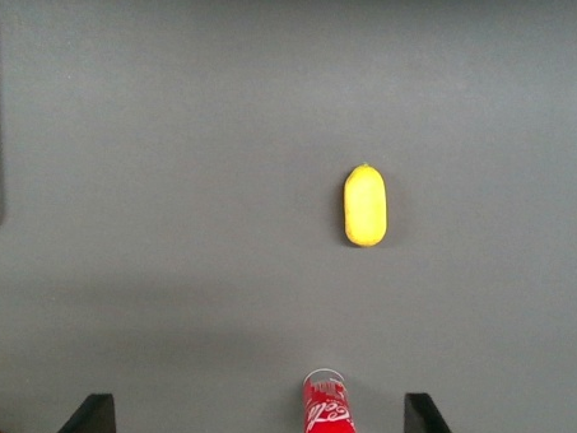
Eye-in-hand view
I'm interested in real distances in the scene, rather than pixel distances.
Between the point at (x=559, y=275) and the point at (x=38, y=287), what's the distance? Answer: Roughly 622 millimeters in a straight line.
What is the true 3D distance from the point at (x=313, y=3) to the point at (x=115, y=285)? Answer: Looks like 394 millimeters.
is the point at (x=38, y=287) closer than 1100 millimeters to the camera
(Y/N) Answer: Y
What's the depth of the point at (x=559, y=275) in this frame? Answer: Roughly 584 millimeters from the viewpoint.
